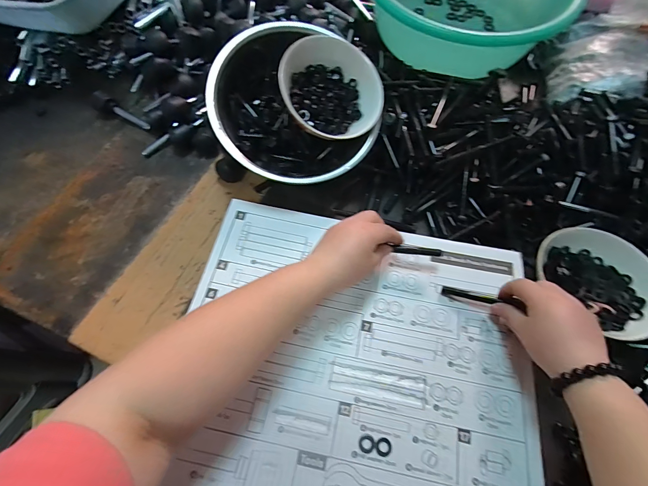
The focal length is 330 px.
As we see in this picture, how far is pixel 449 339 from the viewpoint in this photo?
1.199 ft

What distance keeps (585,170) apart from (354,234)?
0.355 meters

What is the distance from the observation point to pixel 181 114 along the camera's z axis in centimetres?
51.1

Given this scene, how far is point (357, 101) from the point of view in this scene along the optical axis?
1.478ft

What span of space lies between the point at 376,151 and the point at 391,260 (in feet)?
0.552

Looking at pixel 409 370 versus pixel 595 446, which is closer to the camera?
pixel 595 446

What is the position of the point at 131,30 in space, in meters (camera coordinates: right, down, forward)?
(-0.327, -0.360, 0.555)

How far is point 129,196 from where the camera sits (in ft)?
1.580

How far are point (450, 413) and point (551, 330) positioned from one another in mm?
127

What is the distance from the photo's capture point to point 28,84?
59.2cm

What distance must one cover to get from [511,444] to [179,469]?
31.8 centimetres

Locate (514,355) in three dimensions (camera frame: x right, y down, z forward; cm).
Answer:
(20.8, 12.2, 35.6)

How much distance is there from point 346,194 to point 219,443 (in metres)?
0.340

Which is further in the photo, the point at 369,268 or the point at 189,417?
the point at 369,268

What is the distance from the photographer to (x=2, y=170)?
0.507 m

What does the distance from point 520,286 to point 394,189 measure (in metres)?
0.223

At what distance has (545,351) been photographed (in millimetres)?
299

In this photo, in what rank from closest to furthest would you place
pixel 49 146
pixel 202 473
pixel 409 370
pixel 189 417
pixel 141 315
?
pixel 189 417 → pixel 202 473 → pixel 409 370 → pixel 141 315 → pixel 49 146

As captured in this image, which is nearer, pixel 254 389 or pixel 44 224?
pixel 254 389

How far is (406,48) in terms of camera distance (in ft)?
1.997

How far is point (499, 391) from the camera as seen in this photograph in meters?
0.341

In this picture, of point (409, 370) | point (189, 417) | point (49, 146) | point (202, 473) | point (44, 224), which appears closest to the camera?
point (189, 417)

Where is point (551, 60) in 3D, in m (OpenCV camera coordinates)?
(0.440, -0.352, 0.630)
